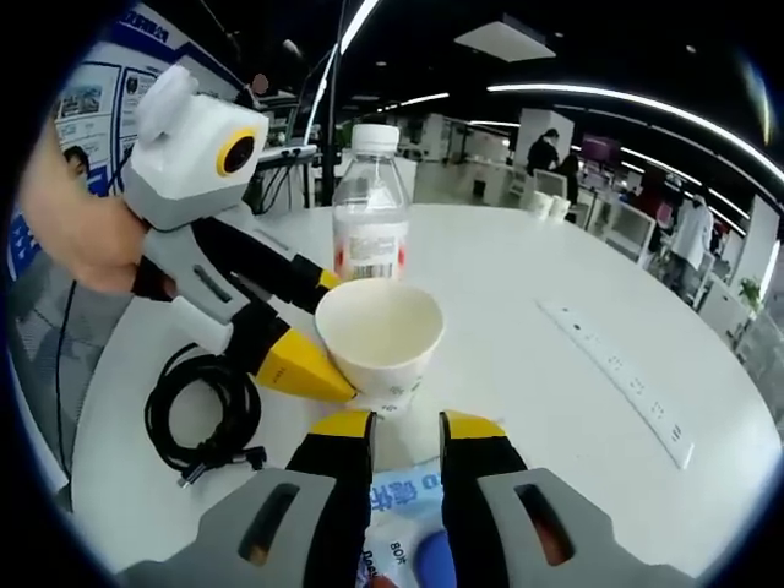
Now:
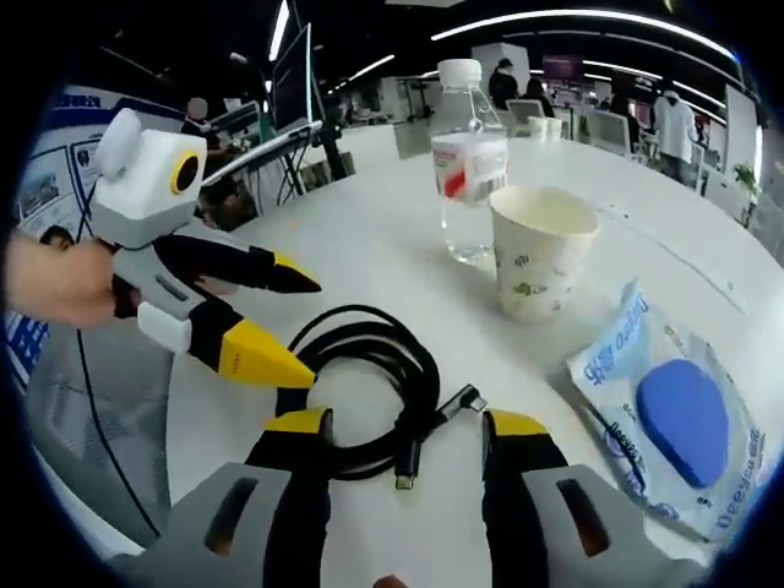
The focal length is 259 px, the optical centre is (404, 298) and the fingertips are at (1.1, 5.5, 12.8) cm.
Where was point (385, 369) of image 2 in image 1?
[217, 395]
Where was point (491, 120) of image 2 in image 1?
[388, 200]
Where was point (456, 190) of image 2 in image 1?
[339, 266]
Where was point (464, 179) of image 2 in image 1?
[342, 259]
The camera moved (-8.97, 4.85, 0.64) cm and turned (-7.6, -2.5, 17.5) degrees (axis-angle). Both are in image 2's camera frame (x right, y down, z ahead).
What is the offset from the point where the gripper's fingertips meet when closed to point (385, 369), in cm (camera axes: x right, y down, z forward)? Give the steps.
In image 1: (217, 395)
Lens distortion: too large to triangulate
Depth by eye ≈ 15.6 cm
Right of the camera = (x − centre x) × depth / focal length = (385 − 404) × 15.6 / 259 = -1.1 cm
Down from the camera = (y − centre y) × depth / focal length = (369 − 298) × 15.6 / 259 = 4.3 cm
From the fingertips = (right, down, depth) − fingertips = (-1.1, 4.3, 15.6) − (1.1, 5.5, 12.8) = (-2.2, -1.2, 2.8) cm
If I closed now, would that point be between the fingertips? no
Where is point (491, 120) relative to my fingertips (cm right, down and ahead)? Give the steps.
In image 1: (388, 200)
Lens distortion: too large to triangulate
Depth by eye ≈ 14.9 cm
Right of the camera ≈ 6.4 cm
Down from the camera ≈ -13.1 cm
From the fingertips = (right, down, depth) − fingertips = (6.4, -13.1, 14.9) − (1.1, 5.5, 12.8) = (5.3, -18.6, 2.1) cm
If I closed now, would that point be between the fingertips? no
